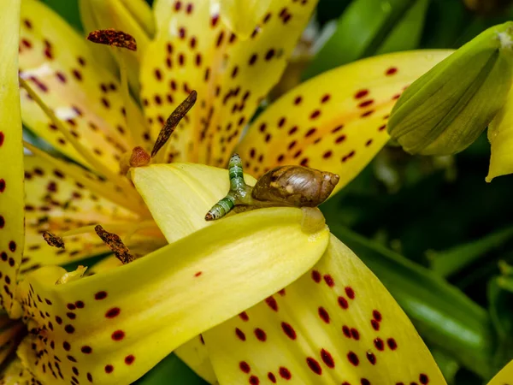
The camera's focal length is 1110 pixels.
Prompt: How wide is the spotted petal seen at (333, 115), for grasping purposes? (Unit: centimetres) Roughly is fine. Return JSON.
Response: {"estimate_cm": 2}

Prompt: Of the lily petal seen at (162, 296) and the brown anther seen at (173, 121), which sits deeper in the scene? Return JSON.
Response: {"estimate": "brown anther"}

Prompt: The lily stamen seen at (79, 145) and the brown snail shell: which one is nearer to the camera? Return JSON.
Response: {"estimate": "brown snail shell"}

